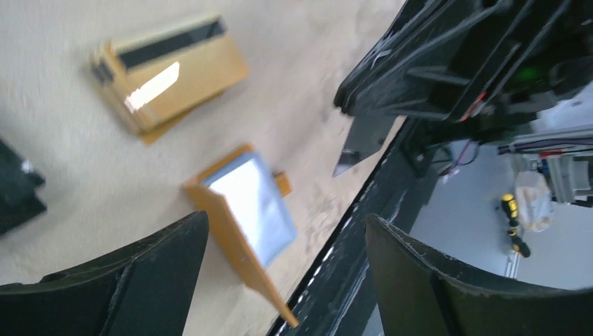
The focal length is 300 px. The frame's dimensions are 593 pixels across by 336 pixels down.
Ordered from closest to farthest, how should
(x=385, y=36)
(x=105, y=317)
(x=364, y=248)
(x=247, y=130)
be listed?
(x=105, y=317)
(x=385, y=36)
(x=247, y=130)
(x=364, y=248)

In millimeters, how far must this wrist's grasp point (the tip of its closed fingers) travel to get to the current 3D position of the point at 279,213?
129

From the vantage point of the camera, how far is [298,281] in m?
0.31

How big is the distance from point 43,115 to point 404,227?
0.41 meters

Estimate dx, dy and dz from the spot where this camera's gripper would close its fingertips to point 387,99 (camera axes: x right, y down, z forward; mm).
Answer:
(52, -61, 7)

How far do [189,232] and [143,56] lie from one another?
0.449 ft

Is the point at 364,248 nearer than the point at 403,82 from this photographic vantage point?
No

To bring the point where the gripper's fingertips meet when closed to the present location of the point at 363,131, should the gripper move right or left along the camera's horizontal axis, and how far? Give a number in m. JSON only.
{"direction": "right", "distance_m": 0.045}

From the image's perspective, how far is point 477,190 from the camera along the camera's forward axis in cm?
63.2

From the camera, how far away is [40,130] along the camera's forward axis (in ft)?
0.60

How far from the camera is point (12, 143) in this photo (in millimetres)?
174

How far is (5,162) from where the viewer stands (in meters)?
0.15

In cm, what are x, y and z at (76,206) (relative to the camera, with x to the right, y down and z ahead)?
(-14.5, 2.3, 19.2)

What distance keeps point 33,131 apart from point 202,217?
13.2 centimetres

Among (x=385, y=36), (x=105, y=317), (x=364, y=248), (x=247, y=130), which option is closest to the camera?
(x=105, y=317)

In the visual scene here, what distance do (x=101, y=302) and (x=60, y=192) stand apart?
15.9 centimetres

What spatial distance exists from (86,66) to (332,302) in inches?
12.23

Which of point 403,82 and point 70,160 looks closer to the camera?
point 403,82

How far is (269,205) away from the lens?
26.9 cm

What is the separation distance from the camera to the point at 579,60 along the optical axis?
0.744 ft

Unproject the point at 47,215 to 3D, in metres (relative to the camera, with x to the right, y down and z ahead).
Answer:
(-0.156, 0.027, 0.182)

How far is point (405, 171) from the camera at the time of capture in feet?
1.47

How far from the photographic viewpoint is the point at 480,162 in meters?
0.66

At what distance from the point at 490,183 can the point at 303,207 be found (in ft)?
1.86

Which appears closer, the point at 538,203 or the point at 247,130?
the point at 247,130

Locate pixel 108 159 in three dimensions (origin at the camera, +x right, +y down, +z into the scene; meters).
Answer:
(-0.133, -0.007, 0.205)

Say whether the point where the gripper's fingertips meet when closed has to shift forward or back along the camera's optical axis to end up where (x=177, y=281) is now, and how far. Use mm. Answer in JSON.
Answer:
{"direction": "back", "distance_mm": 37}
